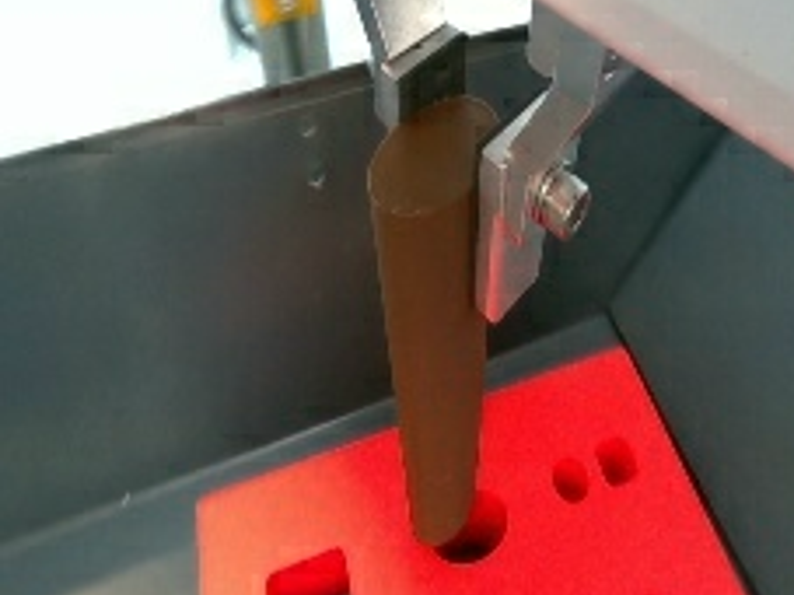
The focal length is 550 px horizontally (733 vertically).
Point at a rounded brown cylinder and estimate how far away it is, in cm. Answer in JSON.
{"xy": [424, 176], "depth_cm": 12.7}
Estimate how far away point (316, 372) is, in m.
0.316
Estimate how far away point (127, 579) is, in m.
0.289
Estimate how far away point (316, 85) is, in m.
0.252
